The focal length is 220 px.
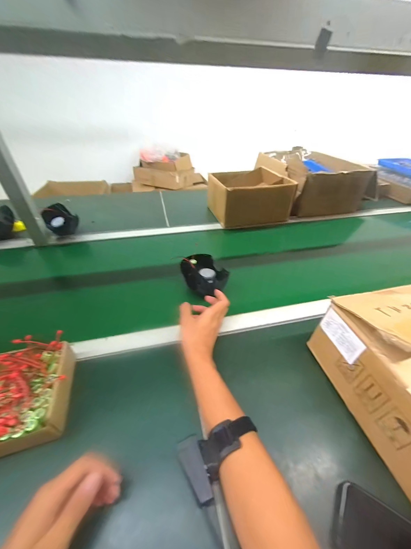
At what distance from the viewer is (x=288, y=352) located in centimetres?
45.8

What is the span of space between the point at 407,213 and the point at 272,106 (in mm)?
1586

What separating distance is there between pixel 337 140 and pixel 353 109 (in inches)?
8.80

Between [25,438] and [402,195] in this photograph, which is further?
[402,195]

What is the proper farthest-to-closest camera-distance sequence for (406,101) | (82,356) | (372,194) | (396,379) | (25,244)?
(406,101) > (372,194) > (25,244) > (82,356) > (396,379)

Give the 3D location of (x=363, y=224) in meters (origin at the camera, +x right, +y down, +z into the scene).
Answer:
(0.747, -0.235, 1.058)

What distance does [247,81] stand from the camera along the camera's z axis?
1.935 metres

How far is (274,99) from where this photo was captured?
1984 millimetres

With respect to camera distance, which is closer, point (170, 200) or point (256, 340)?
point (256, 340)

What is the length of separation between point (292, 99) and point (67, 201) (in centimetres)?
205.8

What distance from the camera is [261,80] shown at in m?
1.917

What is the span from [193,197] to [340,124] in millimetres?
1629

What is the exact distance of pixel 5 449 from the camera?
0.296 m

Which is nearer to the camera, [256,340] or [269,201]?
[256,340]

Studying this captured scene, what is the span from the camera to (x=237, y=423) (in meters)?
0.301

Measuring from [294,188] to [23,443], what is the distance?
3.076 feet

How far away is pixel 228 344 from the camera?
0.459 m

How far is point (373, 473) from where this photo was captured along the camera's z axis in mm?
328

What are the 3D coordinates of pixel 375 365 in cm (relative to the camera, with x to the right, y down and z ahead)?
(24.0, 12.8, 31.4)

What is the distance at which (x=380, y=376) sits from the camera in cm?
31.0

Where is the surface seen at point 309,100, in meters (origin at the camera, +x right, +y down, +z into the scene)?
(0.892, -1.487, 1.908)

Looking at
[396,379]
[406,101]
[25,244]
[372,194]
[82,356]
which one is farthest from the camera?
[406,101]

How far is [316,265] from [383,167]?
2.264 feet
